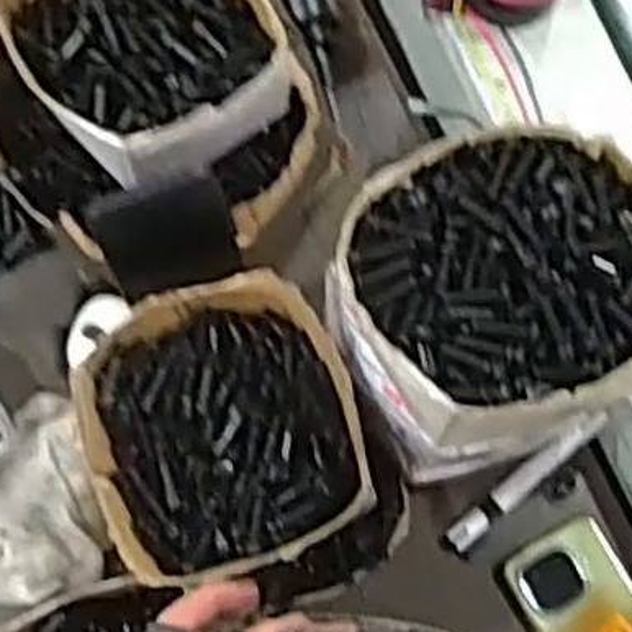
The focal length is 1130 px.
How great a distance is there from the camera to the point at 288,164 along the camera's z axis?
2.471ft

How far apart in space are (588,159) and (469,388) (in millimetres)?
135

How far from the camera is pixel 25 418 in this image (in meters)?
0.782

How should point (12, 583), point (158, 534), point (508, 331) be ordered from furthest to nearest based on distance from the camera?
point (12, 583) → point (158, 534) → point (508, 331)

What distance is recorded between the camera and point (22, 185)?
0.761 m

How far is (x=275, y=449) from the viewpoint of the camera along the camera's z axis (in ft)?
2.157

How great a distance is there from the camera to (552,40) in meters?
0.800

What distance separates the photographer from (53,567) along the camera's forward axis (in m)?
0.738

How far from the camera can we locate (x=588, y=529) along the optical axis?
0.779m

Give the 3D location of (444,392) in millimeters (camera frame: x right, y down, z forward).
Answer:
(63, 37, 546)

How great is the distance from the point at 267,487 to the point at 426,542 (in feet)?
0.587

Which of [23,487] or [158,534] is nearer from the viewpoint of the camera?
[158,534]

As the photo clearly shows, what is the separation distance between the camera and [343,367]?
66.1cm

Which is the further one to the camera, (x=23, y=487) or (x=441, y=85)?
(x=441, y=85)

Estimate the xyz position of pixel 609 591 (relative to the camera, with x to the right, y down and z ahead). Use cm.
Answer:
(20.6, 19.3, 76.4)

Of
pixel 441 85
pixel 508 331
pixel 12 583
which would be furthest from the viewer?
pixel 441 85

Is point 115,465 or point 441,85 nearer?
point 115,465

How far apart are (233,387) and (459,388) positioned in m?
0.172

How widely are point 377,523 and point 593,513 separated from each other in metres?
0.179

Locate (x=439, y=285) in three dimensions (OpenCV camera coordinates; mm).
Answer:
(62, -14, 566)

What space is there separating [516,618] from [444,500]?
0.097 metres

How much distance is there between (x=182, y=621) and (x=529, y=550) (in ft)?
0.993

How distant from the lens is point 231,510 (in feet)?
2.135
